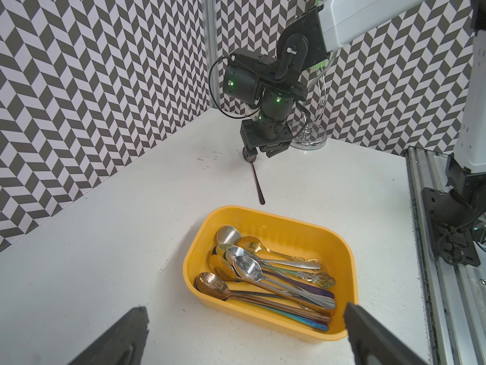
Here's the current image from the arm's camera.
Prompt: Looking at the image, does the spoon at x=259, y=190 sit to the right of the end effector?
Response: yes

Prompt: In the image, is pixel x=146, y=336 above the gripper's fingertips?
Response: No.

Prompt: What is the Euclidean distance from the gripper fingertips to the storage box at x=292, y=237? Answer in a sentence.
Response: The distance separating the storage box at x=292, y=237 from the fingertips is 29.9 cm.

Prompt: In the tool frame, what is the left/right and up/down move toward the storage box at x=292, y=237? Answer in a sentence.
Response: It's 11.0 cm to the right and 15.0 cm down in the gripper's frame.

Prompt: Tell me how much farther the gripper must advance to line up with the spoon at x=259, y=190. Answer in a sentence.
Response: The fingertips would draw even with the spoon at x=259, y=190 after a forward move of 37.5 cm.

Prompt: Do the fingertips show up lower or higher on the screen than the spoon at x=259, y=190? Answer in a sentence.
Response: In the picture, the fingertips appear lower than the spoon at x=259, y=190.

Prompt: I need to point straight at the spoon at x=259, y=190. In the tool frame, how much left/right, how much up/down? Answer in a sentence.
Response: The gripper should go 6.9 cm to the right and 13.6 cm down.

